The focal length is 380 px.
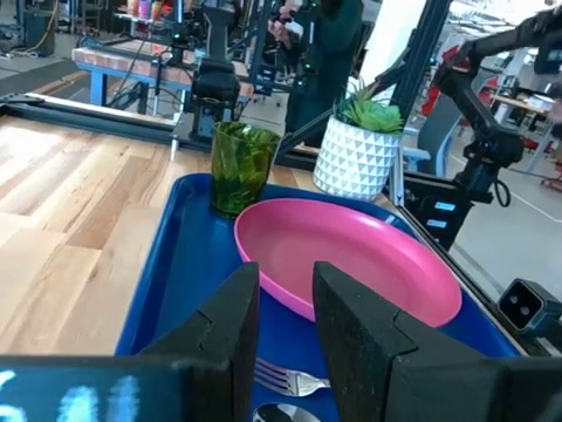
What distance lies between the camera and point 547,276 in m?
2.60

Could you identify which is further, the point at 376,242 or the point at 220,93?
the point at 220,93

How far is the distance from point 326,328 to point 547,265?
10.615 ft

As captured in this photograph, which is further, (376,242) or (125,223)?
(376,242)

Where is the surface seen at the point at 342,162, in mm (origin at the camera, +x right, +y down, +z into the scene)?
(104, -83, 659)

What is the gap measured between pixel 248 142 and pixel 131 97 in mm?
1789

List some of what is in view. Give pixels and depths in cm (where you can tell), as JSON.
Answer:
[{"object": "cup", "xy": [244, 167], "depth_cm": 48.6}, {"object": "plate", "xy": [347, 264]}]

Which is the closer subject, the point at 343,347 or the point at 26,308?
the point at 343,347

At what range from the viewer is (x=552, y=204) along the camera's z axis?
4191 millimetres

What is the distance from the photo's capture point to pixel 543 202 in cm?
416.4

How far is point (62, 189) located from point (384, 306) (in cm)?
50.4

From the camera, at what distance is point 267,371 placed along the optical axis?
29.7 cm

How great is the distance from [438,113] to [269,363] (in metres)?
2.34

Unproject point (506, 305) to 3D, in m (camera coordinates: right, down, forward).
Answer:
(0.254, 0.107, 0.442)

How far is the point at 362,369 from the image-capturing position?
0.07 metres

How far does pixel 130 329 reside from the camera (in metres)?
0.28

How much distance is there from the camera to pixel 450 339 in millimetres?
66

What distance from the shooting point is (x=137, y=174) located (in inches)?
22.59
